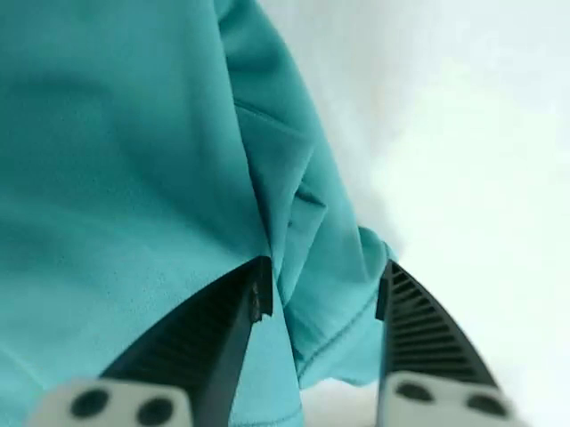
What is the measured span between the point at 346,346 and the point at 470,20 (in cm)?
12.8

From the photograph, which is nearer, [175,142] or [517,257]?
[175,142]

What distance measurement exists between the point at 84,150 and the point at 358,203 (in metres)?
0.098

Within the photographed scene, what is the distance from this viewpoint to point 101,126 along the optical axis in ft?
0.426

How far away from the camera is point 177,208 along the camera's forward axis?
0.458 feet

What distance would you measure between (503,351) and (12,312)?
208 millimetres

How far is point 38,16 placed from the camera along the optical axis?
4.66 inches

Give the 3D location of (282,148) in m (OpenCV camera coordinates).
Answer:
(-0.004, -0.022, 0.132)

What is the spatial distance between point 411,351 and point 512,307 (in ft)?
0.401

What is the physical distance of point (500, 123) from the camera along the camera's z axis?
0.506 ft

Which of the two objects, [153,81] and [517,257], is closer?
[153,81]

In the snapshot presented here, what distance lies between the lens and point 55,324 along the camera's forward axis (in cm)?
14.7

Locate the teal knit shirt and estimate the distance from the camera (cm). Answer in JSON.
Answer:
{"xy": [134, 160], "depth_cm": 13.4}

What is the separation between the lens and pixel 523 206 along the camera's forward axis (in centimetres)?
16.8

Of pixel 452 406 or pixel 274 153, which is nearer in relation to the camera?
pixel 452 406

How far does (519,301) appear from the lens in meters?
0.184

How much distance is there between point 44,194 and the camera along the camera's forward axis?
5.22 inches

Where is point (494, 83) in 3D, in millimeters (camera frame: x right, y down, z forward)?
(74, -48, 149)
